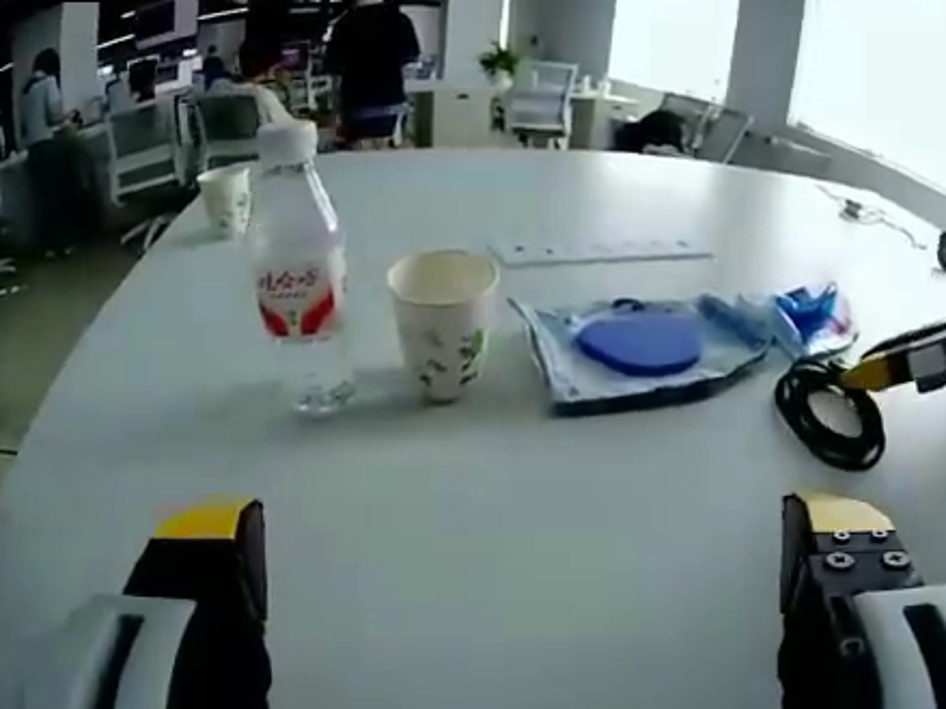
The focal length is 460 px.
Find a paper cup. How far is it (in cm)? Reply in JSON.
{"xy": [457, 328], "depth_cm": 26.3}
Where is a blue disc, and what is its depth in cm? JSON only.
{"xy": [645, 343], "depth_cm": 35.0}
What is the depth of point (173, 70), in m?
2.130
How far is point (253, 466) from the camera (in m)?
0.228
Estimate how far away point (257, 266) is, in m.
0.214
